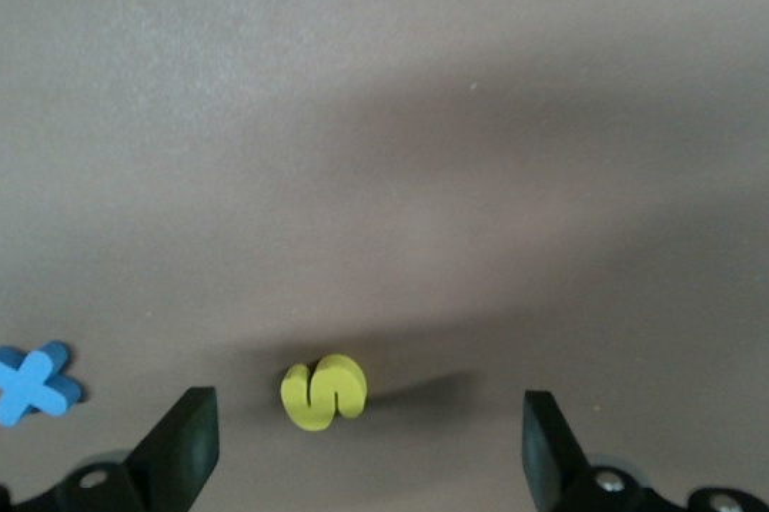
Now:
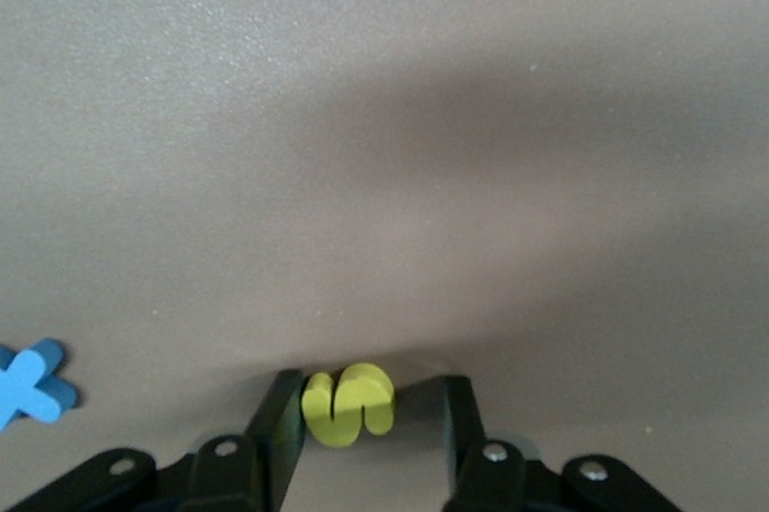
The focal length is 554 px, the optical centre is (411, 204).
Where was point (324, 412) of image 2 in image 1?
[301, 399]
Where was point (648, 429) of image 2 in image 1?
[595, 407]
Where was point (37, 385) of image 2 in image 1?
[46, 383]
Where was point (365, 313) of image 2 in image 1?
[336, 309]
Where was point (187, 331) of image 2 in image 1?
[178, 330]
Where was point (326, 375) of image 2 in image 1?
[302, 366]
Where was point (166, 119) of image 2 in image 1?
[152, 142]
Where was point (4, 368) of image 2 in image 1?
[16, 368]
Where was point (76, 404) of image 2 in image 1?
[81, 399]
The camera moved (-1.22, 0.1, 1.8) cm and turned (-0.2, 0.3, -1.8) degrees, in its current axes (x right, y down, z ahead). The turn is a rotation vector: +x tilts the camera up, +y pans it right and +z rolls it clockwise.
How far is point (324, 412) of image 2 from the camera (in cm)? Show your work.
Match in image 1: (301, 399)
Lens distortion: small
Without the rotation = (301, 399) rotated by (0.2, -0.3, 1.8) degrees = (292, 393)
Disparity in x = 292 - 324 = -32 px
Pixels from centre = 292 - 411 = -119 px
Depth = (focal length * move right - pixels from centre * move ahead) / disparity = (554 * (-1.22) - (-119) * 1.8) / (-32) = (-675.88 - (-214.2)) / (-32) = -461.68 / (-32) = 14.4 cm
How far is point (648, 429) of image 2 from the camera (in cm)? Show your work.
Match in image 1: (595, 407)
Lens distortion: small
Without the rotation = (595, 407) rotated by (0.2, -0.3, 1.8) degrees = (585, 410)
Disparity in x = 585 - 648 = -63 px
Pixels from centre = 585 - 411 = 174 px
Depth = (focal length * move right - pixels from centre * move ahead) / disparity = (554 * (-1.22) - 174 * 1.8) / (-63) = (-675.88 - 313.2) / (-63) = -989.08 / (-63) = 15.7 cm
